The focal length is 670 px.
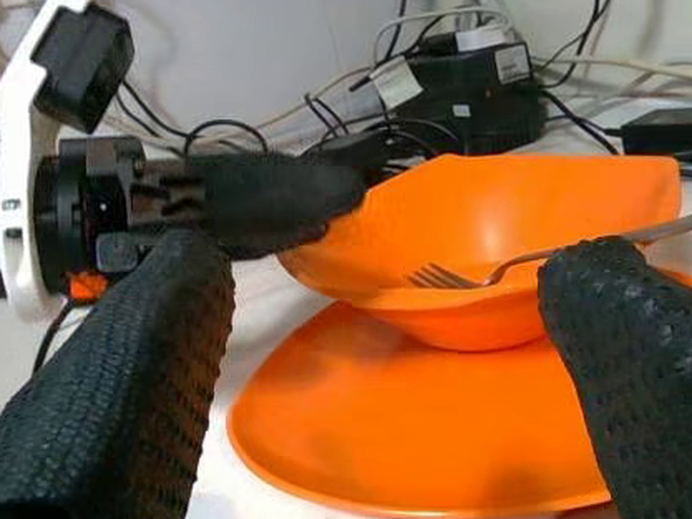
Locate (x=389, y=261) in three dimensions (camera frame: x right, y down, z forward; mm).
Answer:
(25, 0, 389)

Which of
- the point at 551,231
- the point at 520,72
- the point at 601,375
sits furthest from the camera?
the point at 520,72

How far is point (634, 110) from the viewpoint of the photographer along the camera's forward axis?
24.66 inches

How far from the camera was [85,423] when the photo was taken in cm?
6.2

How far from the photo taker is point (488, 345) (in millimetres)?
302

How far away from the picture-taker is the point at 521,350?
0.988 ft

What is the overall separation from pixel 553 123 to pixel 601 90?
0.217 ft

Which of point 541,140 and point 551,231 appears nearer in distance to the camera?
point 551,231

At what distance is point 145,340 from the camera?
2.81 inches

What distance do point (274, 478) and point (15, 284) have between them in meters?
0.12

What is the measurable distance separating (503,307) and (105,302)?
20.4 centimetres

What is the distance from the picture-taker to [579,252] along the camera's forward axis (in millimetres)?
95

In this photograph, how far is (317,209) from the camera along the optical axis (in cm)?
26.1

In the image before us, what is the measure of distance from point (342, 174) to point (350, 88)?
0.54 meters

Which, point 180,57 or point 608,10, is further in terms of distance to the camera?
point 180,57

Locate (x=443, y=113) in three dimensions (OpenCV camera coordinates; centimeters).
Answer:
(10.5, -15.7, 69.9)

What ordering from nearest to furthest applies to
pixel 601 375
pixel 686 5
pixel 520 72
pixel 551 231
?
pixel 601 375 → pixel 551 231 → pixel 686 5 → pixel 520 72

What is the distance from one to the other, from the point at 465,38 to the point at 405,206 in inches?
14.29

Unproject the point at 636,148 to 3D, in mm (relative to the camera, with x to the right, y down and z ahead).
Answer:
(252, -97, 562)

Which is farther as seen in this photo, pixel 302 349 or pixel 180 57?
pixel 180 57

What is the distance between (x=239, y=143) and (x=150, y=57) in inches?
5.47

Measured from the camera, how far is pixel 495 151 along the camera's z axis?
26.77 inches

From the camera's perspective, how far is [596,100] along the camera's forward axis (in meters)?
0.66
